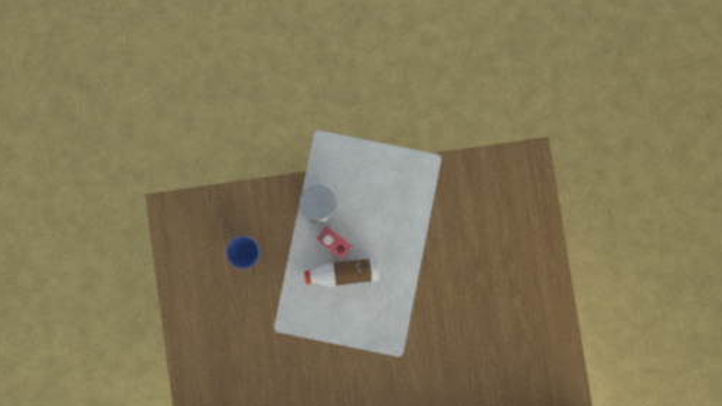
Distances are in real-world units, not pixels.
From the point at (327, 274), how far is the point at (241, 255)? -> Approximately 19.7 cm.
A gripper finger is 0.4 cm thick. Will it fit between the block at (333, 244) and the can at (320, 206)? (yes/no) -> Yes.
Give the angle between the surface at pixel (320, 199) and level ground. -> Approximately 0 degrees.
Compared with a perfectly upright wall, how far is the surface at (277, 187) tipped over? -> Approximately 90 degrees.
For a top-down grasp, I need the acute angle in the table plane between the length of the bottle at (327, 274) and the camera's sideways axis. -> Approximately 7 degrees.
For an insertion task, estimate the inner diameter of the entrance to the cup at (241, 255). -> Approximately 6.4 cm.
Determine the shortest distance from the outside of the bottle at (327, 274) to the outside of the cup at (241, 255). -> Approximately 10.3 cm.
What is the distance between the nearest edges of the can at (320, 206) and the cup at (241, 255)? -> Approximately 11.3 cm.
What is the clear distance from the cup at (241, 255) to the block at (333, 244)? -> Approximately 12.1 cm.
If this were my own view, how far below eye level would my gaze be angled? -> Approximately 84 degrees.
